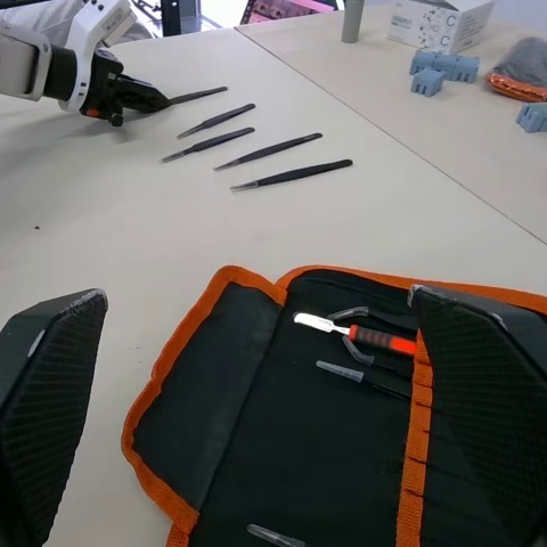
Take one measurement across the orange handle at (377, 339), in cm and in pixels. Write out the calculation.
Real size: about 3.6 cm
Opposite edges: (350, 332), (415, 349)
Apparent size = sqrt((415 - 350)^2 + (349 - 332)^2) = 67 px
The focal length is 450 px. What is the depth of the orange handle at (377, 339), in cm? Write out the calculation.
Depth = focal length * real size / apparent size = 450 * 3.6 / 67 = 24.2 cm
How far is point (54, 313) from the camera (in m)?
0.076
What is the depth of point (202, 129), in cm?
46.5
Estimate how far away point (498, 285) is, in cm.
28.4
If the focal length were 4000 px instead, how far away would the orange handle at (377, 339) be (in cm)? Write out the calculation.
Depth = focal length * real size / apparent size = 4000 * 3.6 / 67 = 214.9 cm
